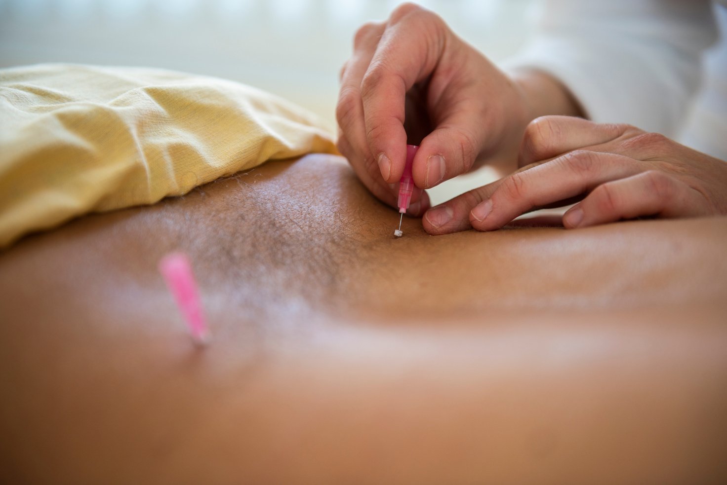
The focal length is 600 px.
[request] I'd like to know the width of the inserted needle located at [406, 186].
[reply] 0.6 cm
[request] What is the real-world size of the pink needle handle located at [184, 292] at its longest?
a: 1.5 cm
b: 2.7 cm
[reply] b
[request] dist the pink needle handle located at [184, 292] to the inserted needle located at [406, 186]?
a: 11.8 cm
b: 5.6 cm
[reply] a
